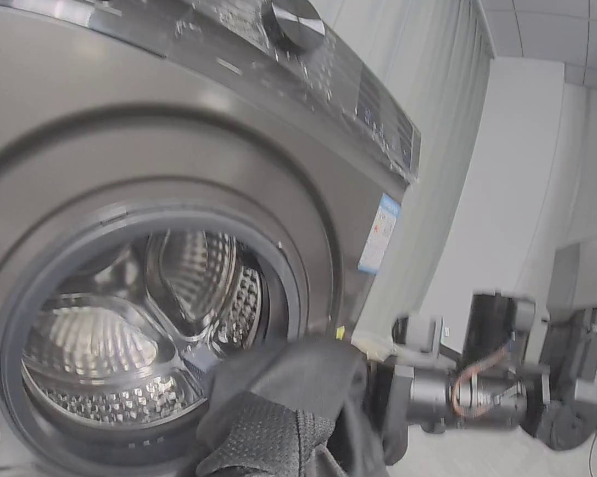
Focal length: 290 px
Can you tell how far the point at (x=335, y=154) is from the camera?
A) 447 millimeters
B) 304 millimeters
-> B)
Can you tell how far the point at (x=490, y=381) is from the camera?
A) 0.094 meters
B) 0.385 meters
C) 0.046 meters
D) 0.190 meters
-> D)
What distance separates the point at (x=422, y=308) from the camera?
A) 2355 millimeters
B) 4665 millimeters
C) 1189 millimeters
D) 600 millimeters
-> A)
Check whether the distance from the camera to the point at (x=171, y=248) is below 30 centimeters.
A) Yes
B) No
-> B)
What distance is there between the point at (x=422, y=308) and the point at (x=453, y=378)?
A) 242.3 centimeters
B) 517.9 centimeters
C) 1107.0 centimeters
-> A)
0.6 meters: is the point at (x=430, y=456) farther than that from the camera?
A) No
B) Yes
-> B)
